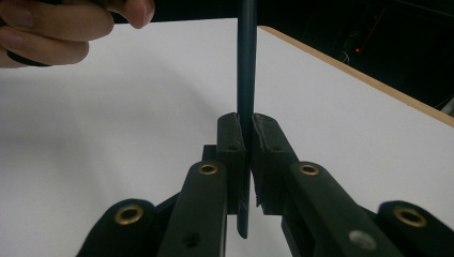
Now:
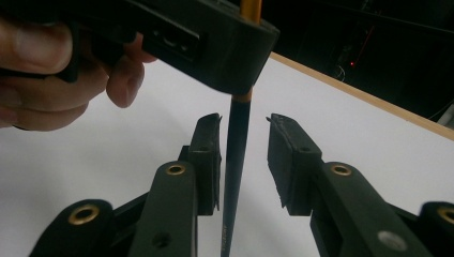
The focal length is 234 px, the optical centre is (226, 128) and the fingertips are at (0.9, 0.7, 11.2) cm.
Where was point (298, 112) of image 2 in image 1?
[299, 94]
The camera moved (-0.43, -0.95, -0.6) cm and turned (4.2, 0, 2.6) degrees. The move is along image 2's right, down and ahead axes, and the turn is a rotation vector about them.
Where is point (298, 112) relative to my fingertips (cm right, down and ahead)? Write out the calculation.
Same point in image 1: (299, 94)
Lens distortion: small
Without the rotation = (299, 94) rotated by (-4.2, 0, -2.6) degrees = (297, 108)
Shift in y = 108 - 112 = -4 px, too small to triangulate
Estimated depth ≈ 33.6 cm
Right of the camera = (x - centre x) * depth / focal length = (298 - 226) * 33.6 / 234 = 10.3 cm
Down from the camera = (y - centre y) * depth / focal length = (112 - 128) * 33.6 / 234 = -2.3 cm
From the fingertips = (right, down, depth) - fingertips = (10.3, -2.3, 33.6) - (0.9, 0.7, 11.2) = (9.4, -3.0, 22.4) cm
Would closing now pinch that exact spot? no
